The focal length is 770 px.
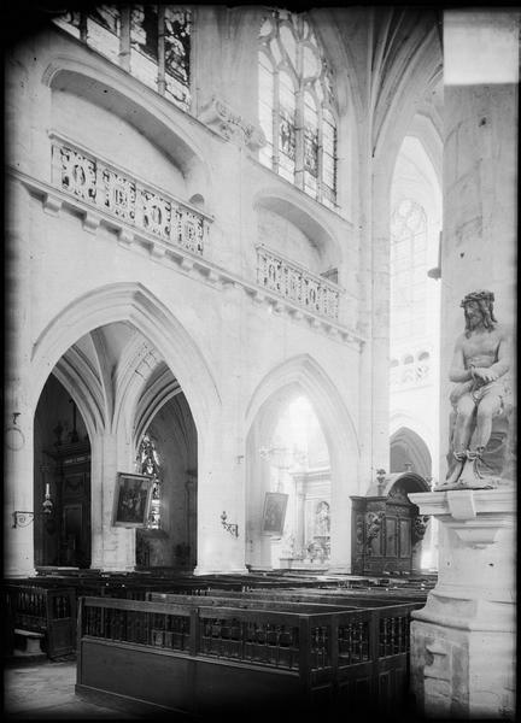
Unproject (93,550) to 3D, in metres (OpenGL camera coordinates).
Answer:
(-3.56, -4.02, -16.31)

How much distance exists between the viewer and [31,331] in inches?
419

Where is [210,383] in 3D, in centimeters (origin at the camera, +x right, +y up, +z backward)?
(-89, -40, -1365)

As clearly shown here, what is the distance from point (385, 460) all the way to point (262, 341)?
4.85 metres

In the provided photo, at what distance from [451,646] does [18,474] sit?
710 cm

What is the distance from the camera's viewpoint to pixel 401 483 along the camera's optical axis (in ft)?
54.2

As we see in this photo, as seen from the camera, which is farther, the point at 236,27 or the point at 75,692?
the point at 236,27

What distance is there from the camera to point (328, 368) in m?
16.6

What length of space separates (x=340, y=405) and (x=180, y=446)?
238 inches

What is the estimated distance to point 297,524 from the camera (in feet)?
78.2

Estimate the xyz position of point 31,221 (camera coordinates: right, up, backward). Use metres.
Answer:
(-3.21, 1.98, -10.77)

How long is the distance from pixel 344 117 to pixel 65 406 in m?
10.1

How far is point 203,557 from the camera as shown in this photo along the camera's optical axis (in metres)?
13.4

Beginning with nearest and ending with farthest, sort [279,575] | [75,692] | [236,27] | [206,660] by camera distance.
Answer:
[206,660], [75,692], [279,575], [236,27]

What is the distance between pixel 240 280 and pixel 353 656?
9762 mm

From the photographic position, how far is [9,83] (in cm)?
1040

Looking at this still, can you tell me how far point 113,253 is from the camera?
12.0m

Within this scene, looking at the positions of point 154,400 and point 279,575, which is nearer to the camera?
point 279,575

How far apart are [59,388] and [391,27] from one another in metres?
12.3

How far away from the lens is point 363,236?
1834cm

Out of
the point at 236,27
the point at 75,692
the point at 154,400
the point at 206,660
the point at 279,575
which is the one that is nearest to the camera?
the point at 206,660

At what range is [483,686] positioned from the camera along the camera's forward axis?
4.41 meters

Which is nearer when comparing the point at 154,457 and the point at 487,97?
the point at 487,97
